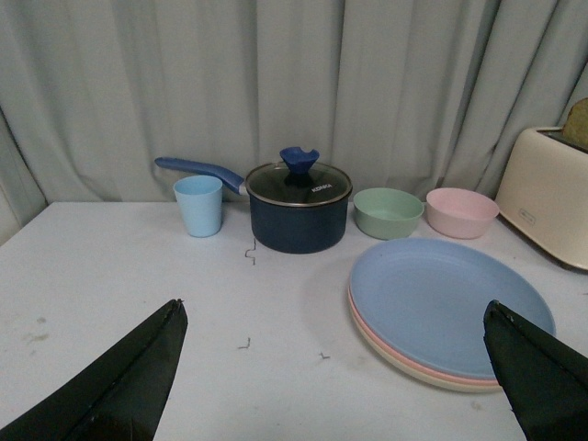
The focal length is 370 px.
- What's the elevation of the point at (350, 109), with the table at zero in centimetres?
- 19.4 cm
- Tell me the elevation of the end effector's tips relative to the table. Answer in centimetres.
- 25.5 cm
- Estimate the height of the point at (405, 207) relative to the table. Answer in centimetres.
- 2.4 cm
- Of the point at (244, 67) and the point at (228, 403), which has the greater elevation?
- The point at (244, 67)
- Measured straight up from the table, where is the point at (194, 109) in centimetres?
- 19.2 cm
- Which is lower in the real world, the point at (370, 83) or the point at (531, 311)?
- The point at (531, 311)
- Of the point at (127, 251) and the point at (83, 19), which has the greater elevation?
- The point at (83, 19)
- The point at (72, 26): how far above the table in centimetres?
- 30.7 cm
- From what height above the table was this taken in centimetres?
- 32.4 cm
